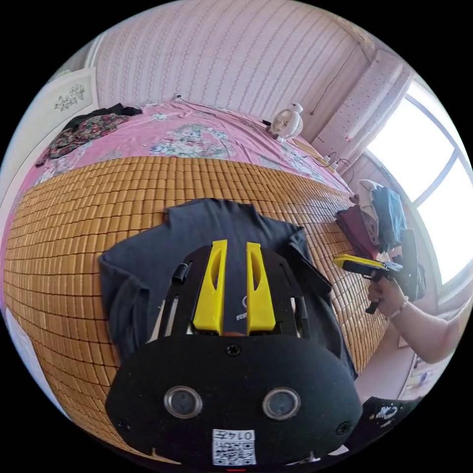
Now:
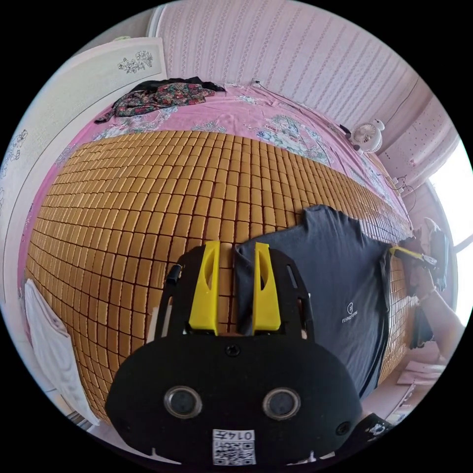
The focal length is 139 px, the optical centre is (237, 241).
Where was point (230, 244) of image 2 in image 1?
[101, 254]
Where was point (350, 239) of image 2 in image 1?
[242, 225]
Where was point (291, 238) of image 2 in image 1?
[152, 237]
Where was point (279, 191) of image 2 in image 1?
[150, 198]
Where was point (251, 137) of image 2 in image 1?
[140, 155]
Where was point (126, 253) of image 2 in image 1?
[48, 274]
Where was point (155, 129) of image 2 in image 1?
[71, 168]
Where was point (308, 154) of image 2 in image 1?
[203, 154]
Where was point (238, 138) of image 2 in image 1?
[128, 159]
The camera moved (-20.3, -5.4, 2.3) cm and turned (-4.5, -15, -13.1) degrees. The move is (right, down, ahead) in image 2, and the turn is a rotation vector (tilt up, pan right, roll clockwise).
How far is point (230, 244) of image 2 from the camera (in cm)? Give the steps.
Same point in image 1: (101, 254)
Lens distortion: too large to triangulate
Depth by eye: about 24.1 cm
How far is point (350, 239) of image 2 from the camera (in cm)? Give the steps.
Same point in image 1: (242, 225)
Lens distortion: too large to triangulate
Depth by eye: about 31.6 cm
